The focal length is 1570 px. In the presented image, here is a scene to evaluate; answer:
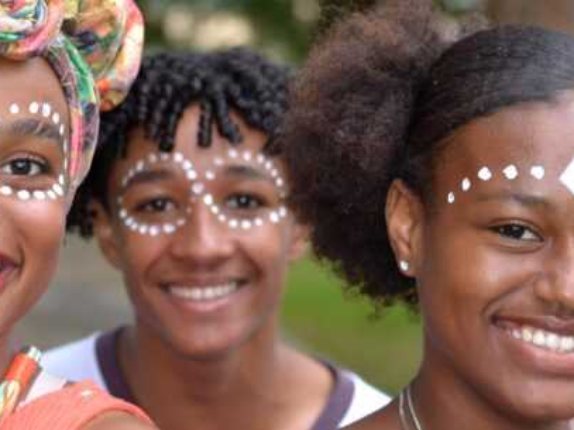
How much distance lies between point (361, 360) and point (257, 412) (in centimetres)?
662

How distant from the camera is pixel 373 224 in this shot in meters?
3.30

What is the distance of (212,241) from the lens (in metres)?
3.97

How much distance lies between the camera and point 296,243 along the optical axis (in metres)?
4.27

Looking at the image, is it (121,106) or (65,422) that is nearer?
(65,422)

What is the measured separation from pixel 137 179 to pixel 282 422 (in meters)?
0.76

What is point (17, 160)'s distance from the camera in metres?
2.88

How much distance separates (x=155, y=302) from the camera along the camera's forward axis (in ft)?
13.2

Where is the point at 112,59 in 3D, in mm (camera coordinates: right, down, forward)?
(-344, -305, 3075)

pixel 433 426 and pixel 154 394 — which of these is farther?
pixel 154 394

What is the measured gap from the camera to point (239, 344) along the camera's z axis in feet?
13.6

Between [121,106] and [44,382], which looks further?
[121,106]

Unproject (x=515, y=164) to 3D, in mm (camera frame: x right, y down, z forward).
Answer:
(416, -93, 2881)

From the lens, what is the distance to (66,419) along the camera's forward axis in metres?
2.69

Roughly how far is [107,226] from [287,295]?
364 inches

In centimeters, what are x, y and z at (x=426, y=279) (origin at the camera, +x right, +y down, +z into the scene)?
(27, 12, 300)

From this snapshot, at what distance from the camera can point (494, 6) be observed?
6.26 m

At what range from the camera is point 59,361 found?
14.3 ft

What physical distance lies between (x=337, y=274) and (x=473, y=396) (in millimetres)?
581

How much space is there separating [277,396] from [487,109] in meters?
1.50

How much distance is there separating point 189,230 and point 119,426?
1.31 meters
